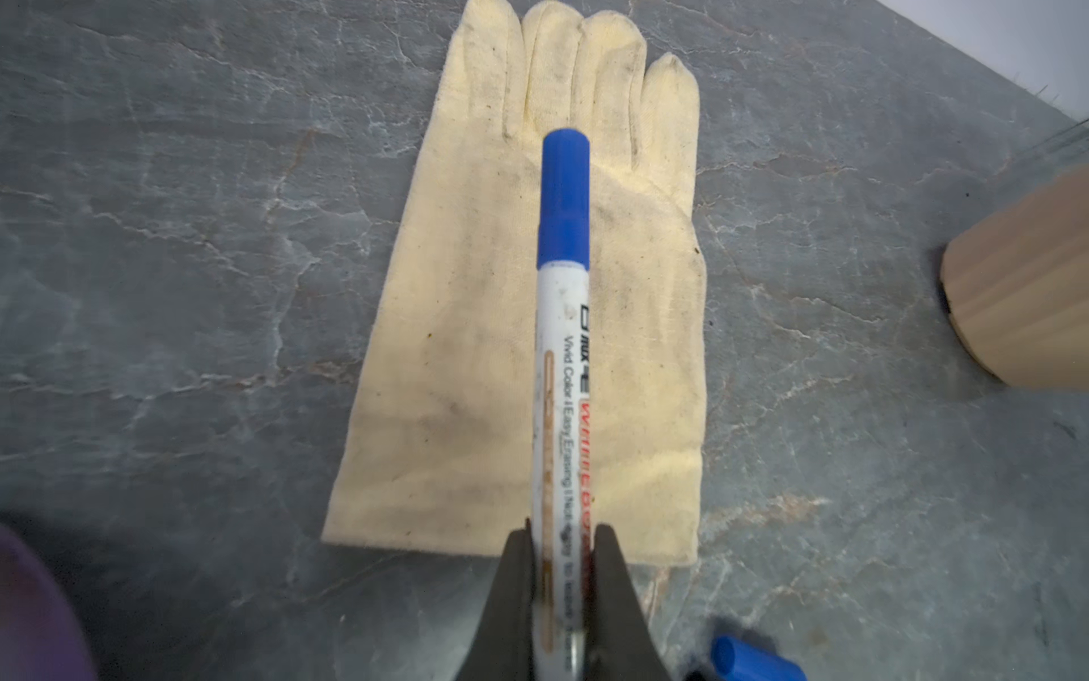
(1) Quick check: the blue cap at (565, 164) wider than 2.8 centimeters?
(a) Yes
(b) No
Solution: (b)
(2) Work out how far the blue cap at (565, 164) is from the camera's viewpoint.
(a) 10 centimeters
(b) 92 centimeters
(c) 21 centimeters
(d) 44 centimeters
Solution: (a)
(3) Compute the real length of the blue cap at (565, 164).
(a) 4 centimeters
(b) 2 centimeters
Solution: (a)
